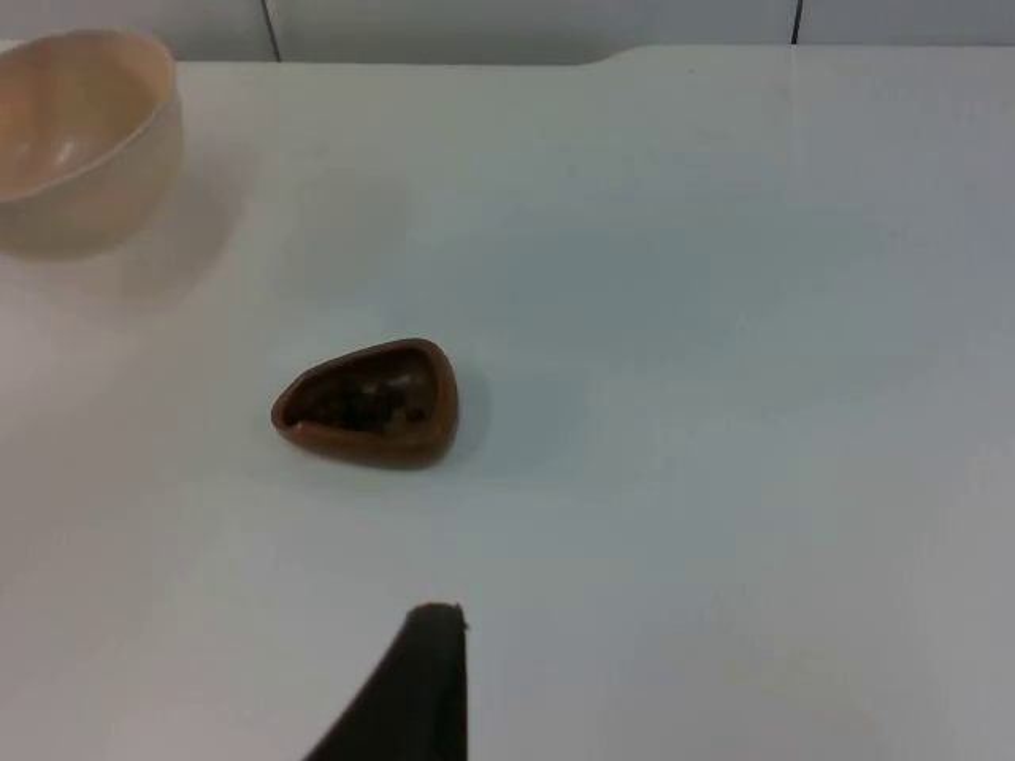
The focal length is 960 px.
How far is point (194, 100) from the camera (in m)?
0.716
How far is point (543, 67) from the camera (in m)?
0.714
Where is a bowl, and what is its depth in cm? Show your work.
Position in the image: (78, 137)
Endpoints: (91, 30), (91, 254)
Apparent size = 254 − 30 = 224 px
Real size ≈ 13.0 cm
Depth = focal length × real size / apparent size = 960 × 13.0 / 224 = 55.7 cm
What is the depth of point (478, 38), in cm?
74.1
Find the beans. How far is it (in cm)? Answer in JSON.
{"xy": [368, 405], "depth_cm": 49.6}
